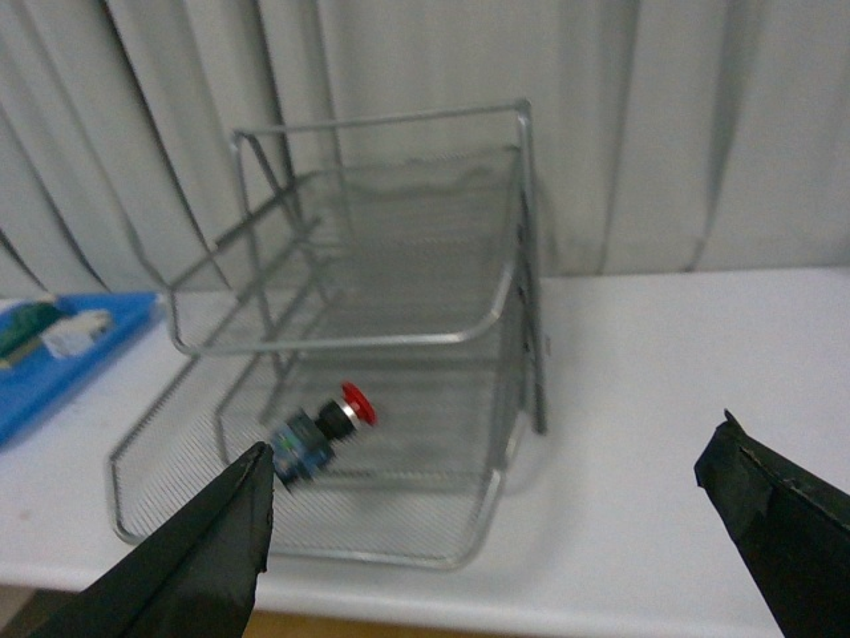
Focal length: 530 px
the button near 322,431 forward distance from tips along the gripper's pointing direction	20.1 cm
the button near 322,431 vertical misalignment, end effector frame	17.4 cm down
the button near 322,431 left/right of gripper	left
